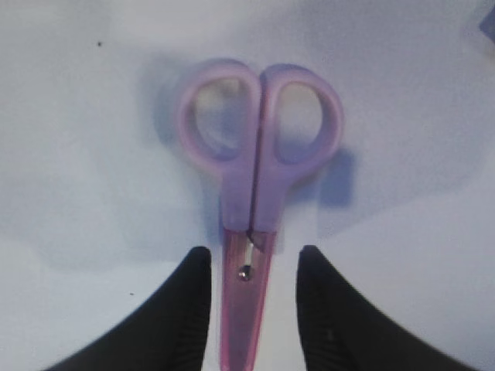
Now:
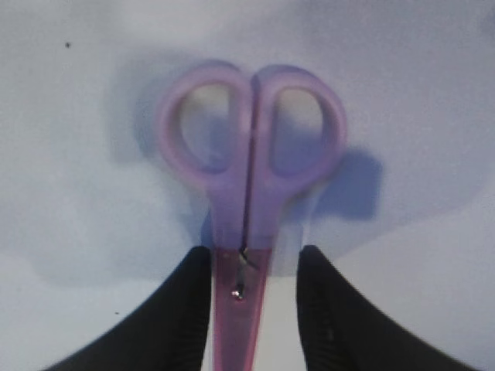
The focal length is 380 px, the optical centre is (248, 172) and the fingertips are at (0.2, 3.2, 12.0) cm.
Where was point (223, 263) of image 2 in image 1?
[231, 245]
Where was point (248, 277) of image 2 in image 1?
[254, 259]
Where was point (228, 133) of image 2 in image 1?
[238, 124]
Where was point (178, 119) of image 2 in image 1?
[194, 112]
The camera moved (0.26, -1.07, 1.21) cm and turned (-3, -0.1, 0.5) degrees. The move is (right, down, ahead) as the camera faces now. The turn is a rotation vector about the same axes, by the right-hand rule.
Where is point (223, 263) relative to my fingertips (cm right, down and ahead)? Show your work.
In image 1: (231, 245)
Lens distortion: small
Without the rotation = (231, 245) rotated by (3, 0.1, -0.5) degrees = (232, 225)
Parallax in y = 225 - 263 = -38 px
Pixels from centre = 225 - 172 = 53 px
Depth = (focal length * move down - pixels from centre * move ahead) / parallax = (380 * (-1.07) - 53 * 1.21) / (-38) = (-406.6 - 64.13) / (-38) = -470.73 / (-38) = 12.4 cm
Right of the camera = (x - centre x) * depth / focal length = (223 - 248) * 12.4 / 380 = -0.8 cm
Down from the camera = (y - centre y) * depth / focal length = (263 - 172) * 12.4 / 380 = 3.0 cm
Offset = (right, down, depth) - fingertips = (-0.8, 3.0, 12.4) - (0.2, 3.2, 12.0) = (-1.0, -0.2, 0.4) cm
Would closing now pinch that exact spot? yes
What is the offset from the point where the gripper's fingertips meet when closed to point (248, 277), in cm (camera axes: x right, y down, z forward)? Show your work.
In image 1: (254, 259)
Lens distortion: small
Without the rotation = (254, 259) rotated by (3, 0.1, -0.5) degrees = (255, 238)
Parallax in y = 238 - 277 = -39 px
Pixels from centre = 238 - 172 = 66 px
Depth = (focal length * move down - pixels from centre * move ahead) / parallax = (380 * (-1.07) - 66 * 1.21) / (-39) = (-406.6 - 79.86) / (-39) = -486.46 / (-39) = 12.5 cm
Right of the camera = (x - centre x) * depth / focal length = (248 - 248) * 12.5 / 380 = 0.0 cm
Down from the camera = (y - centre y) * depth / focal length = (277 - 172) * 12.5 / 380 = 3.5 cm
Offset = (right, down, depth) - fingertips = (0.0, 3.5, 12.5) - (0.2, 3.2, 12.0) = (-0.2, 0.3, 0.5) cm
Would closing now pinch that exact spot? yes
